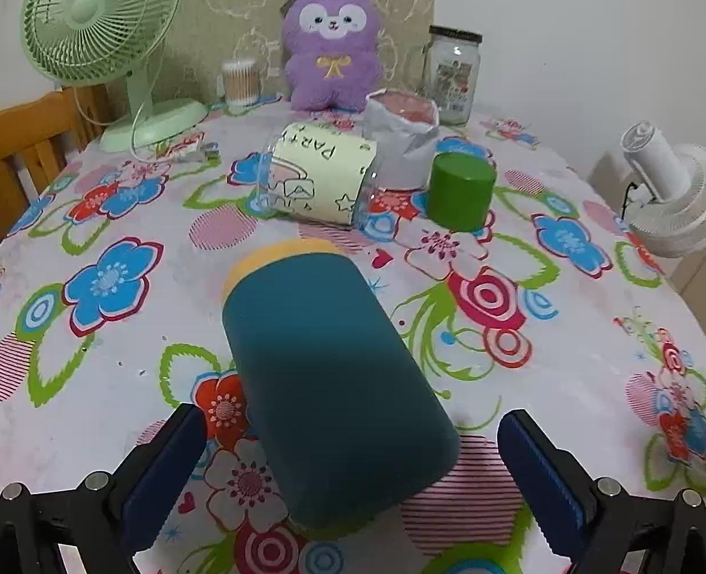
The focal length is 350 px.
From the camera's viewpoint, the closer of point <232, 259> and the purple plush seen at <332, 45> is point <232, 259>.
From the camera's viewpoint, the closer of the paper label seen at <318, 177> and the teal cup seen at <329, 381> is the teal cup.
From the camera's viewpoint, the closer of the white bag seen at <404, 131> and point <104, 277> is point <104, 277>.
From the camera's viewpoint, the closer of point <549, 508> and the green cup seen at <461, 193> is point <549, 508>.
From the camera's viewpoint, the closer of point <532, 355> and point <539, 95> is point <532, 355>.
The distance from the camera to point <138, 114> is 14.7 inches.
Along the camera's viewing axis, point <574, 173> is 15.1 inches out.
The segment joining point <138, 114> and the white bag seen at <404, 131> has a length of 14.7 inches.
